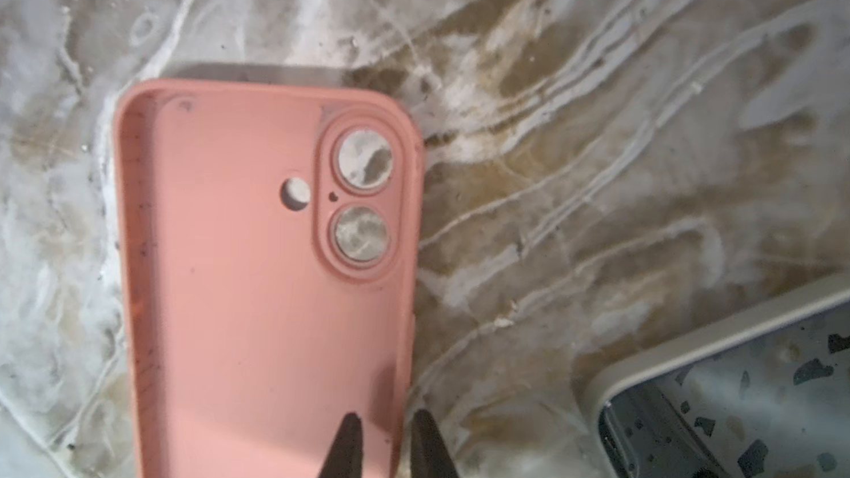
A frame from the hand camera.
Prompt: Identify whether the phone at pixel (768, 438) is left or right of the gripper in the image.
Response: Right.

